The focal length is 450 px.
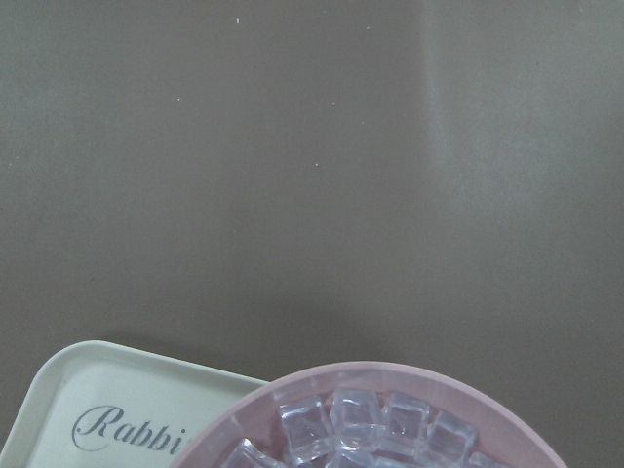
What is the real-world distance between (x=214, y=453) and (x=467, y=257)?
0.21 meters

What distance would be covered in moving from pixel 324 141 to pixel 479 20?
0.19m

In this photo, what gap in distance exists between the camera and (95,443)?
0.896 ft

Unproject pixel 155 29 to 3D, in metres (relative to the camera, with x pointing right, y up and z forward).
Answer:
(-0.136, 0.179, 0.391)

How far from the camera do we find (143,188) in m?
0.34

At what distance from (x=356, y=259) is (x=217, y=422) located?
16.3 cm

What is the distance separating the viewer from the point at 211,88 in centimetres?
37.1

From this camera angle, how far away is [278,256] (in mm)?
321

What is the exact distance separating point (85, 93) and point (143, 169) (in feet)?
0.29

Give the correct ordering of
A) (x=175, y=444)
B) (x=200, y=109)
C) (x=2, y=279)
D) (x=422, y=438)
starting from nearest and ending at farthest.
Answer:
(x=422, y=438)
(x=175, y=444)
(x=2, y=279)
(x=200, y=109)

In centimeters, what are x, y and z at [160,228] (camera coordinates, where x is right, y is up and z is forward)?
(-10.9, 0.6, 32.6)

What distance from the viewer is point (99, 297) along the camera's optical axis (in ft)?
1.01

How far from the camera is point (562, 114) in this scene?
14.60 inches

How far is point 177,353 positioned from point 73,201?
0.14 meters

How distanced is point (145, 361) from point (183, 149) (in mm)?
159

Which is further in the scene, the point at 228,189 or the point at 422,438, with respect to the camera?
the point at 228,189

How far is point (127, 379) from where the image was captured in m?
0.29

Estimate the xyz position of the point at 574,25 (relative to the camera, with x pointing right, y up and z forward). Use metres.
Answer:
(0.236, 0.190, 0.406)

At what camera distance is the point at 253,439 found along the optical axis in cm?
22.3

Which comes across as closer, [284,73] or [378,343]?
[378,343]

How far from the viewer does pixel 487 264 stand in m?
0.32

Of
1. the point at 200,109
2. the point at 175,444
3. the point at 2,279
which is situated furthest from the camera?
the point at 200,109
